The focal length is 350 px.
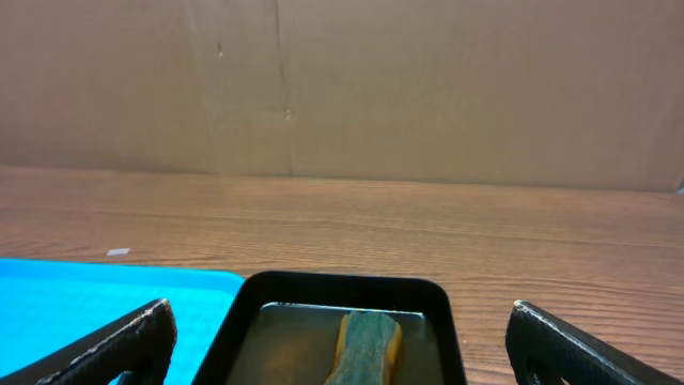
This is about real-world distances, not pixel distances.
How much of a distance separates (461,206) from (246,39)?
1.421 ft

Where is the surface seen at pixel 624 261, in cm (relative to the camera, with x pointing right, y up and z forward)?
(34.1, -8.4, 41.0)

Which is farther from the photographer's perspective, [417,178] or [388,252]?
[417,178]

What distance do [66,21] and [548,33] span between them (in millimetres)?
772

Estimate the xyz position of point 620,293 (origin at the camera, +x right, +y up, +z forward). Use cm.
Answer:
(29.6, -10.8, 36.1)

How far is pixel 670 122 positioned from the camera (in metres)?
0.536

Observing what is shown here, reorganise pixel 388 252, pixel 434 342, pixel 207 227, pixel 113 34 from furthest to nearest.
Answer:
pixel 113 34 > pixel 207 227 > pixel 388 252 > pixel 434 342

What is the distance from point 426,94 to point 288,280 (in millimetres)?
383

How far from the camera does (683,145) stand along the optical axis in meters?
0.550

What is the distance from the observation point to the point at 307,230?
19.16 inches

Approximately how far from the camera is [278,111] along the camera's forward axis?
0.605 m

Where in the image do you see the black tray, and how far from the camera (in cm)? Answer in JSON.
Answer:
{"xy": [342, 288], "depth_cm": 33.4}

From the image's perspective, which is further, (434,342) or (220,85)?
(220,85)

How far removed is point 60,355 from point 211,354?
0.217m

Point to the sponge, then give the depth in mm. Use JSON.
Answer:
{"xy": [366, 341], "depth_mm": 274}

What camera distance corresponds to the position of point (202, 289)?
0.373 m

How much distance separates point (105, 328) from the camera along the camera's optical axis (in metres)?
0.073

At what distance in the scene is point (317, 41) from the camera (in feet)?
1.783

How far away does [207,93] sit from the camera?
604 millimetres
